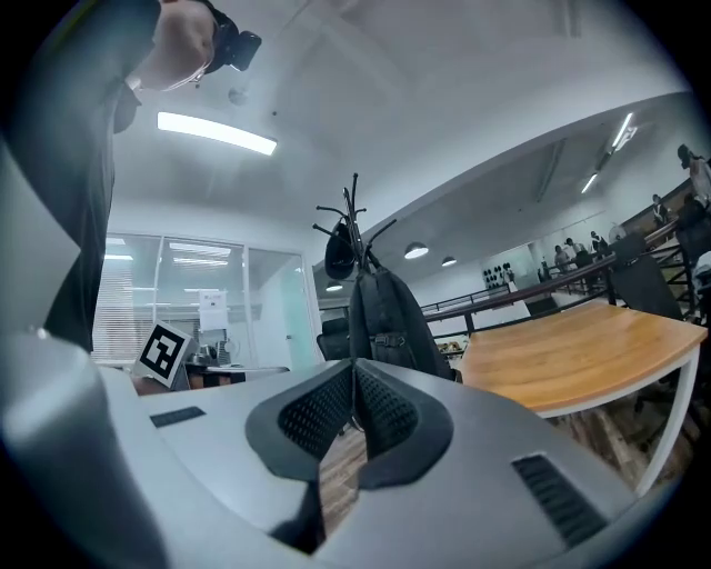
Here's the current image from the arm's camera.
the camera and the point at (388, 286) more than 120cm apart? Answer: no
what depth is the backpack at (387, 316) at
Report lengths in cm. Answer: Depth: 46.9cm.
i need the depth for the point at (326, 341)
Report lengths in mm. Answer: I'd estimate 1828mm.
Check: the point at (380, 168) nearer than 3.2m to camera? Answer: yes
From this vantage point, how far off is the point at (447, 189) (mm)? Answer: Around 1386mm.
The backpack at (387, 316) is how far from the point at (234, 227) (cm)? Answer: My estimate is 244.6cm.
